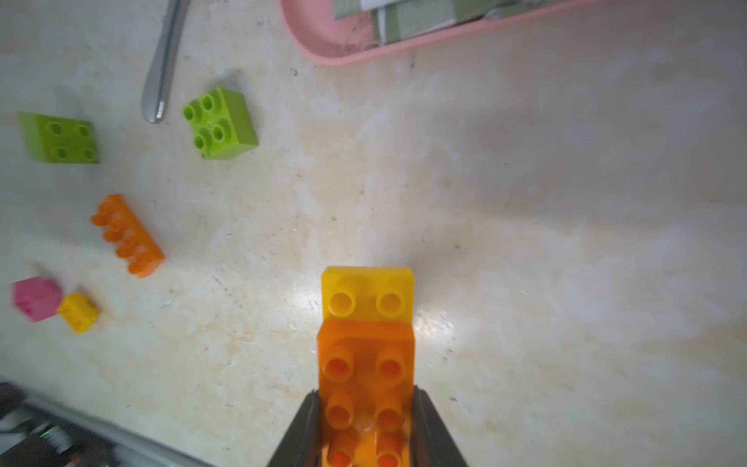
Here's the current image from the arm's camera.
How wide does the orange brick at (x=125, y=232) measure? about 2.8 cm
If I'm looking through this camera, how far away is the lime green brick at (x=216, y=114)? about 16.0 cm
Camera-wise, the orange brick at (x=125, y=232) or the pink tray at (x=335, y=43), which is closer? the pink tray
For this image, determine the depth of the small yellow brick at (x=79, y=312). about 26.9 cm
